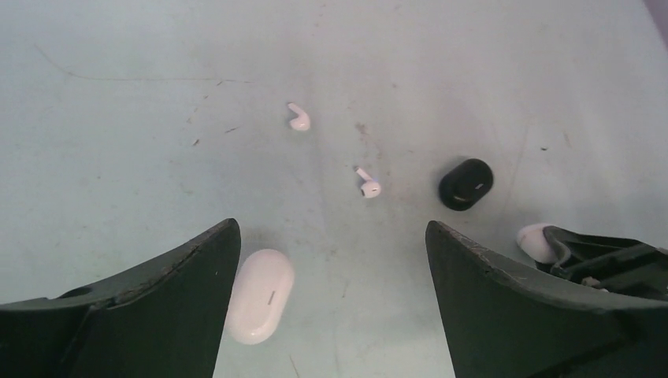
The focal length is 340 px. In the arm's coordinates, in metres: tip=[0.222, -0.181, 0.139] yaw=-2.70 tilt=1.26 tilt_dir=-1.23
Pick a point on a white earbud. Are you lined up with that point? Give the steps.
White earbud: at (369, 188)
Going straight down, the gripper lands at: (285, 265)
Error right in the picture ~ 0.074 m
Error up in the picture ~ 0.072 m
Picture right, in the arm's axes = (cos(yaw), sin(yaw)) = (cos(-2.70), sin(-2.70)) = (-0.904, -0.427)
Picture up, in the arm's axes = (-sin(yaw), cos(yaw)) = (0.427, -0.904)
Move = error right * picture right + error up * picture up = 0.074 * (-0.904, -0.427) + 0.072 * (0.427, -0.904) = (-0.036, -0.097) m
Target = tip + move = (0.222, -0.181) + (-0.036, -0.097) = (0.186, -0.278) m
Length of the move = sqrt((-0.036)**2 + (-0.097)**2) = 0.103 m
Lined up (within 0.02 m)? 0.103 >= 0.02, so no
